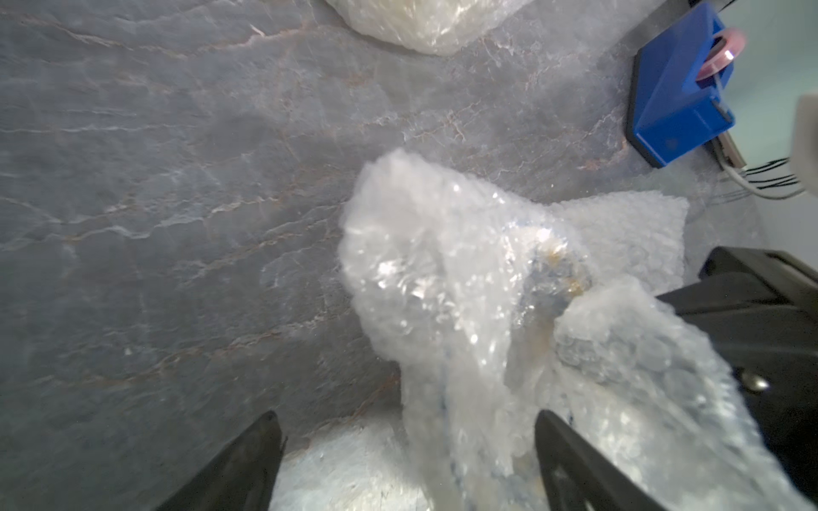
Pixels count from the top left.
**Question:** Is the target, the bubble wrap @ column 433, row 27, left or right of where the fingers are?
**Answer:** Right.

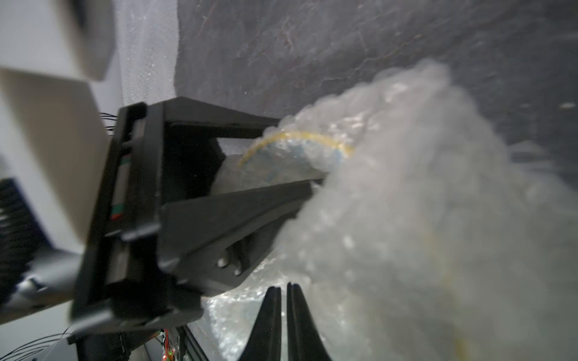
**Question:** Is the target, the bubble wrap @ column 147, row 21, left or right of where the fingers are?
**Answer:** Left.

